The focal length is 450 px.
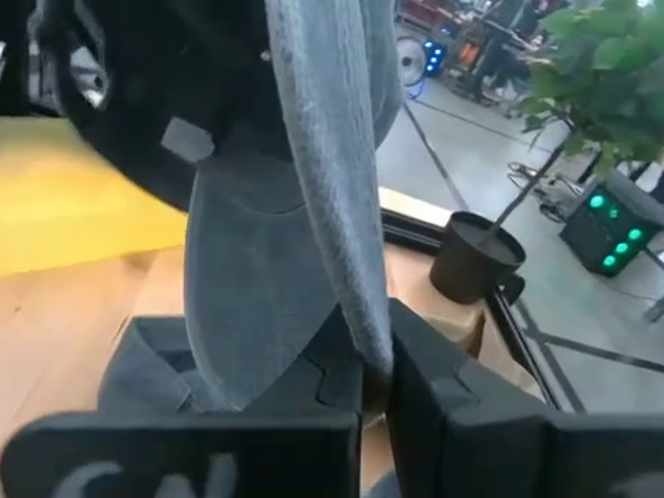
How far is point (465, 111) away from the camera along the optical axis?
489.4 cm

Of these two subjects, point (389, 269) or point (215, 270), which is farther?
point (389, 269)

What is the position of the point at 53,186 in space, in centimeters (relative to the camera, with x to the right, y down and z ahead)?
(-33.6, -7.6, 52.7)

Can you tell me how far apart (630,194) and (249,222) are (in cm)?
399.8

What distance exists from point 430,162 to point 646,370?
2019 mm

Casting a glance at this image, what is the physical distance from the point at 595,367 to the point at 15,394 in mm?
2765

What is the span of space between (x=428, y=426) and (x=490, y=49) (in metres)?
5.205

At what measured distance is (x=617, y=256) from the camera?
3393mm

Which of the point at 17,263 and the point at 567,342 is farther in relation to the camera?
the point at 567,342

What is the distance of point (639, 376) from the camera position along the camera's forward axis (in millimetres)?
2559

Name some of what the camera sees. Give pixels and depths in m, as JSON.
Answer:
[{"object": "brim", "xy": [347, 299], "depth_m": 0.081}]

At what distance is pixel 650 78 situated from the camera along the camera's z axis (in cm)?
43.0

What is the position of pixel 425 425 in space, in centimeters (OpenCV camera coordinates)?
(1.3, 2.4, 6.2)

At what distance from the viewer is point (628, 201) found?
3.319 m

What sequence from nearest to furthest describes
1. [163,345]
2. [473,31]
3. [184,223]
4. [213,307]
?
1. [213,307]
2. [163,345]
3. [184,223]
4. [473,31]

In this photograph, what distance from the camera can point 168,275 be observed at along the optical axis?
0.490 metres

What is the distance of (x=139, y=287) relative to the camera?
1.513 feet

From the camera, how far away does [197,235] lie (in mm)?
143
